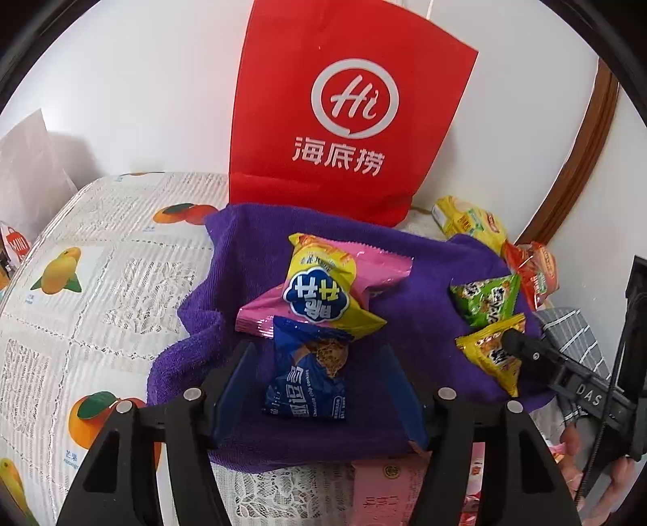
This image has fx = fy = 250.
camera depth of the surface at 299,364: 6 inches.
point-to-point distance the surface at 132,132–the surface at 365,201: 14 inches.
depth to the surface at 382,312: 8 inches.
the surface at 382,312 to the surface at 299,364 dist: 4 inches.
